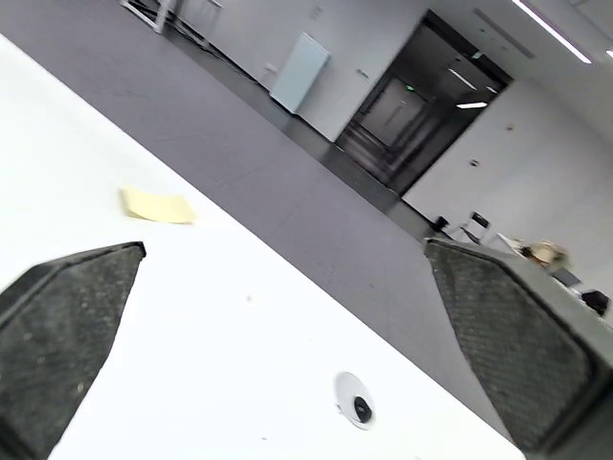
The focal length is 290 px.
Where along the depth axis is the yellow note at (158, 203), counting from the camera? No need to be exact. Reply in plain English.
=> In this image, the depth of the yellow note at (158, 203) is roughly 371mm.
Where along the depth axis is the spot at (219, 329), counting from the camera? No need to be exact. Reply in plain English.
=> In this image, the depth of the spot at (219, 329) is roughly 294mm.
Where along the depth axis is the spot at (119, 178), counting from the camera? No need to be exact. Reply in plain English.
=> In this image, the depth of the spot at (119, 178) is roughly 362mm.
Where along the depth axis is the spot at (160, 243), counting from the camera? No need to be exact. Reply in plain English.
=> In this image, the depth of the spot at (160, 243) is roughly 327mm.
Where along the depth axis is the spot at (101, 237), counting from the camera? No need to be exact. Reply in plain English.
=> In this image, the depth of the spot at (101, 237) is roughly 289mm.
Where along the depth axis is the spot at (186, 430), counting from the camera? No need to be exact. Reply in plain English.
=> In this image, the depth of the spot at (186, 430) is roughly 214mm.
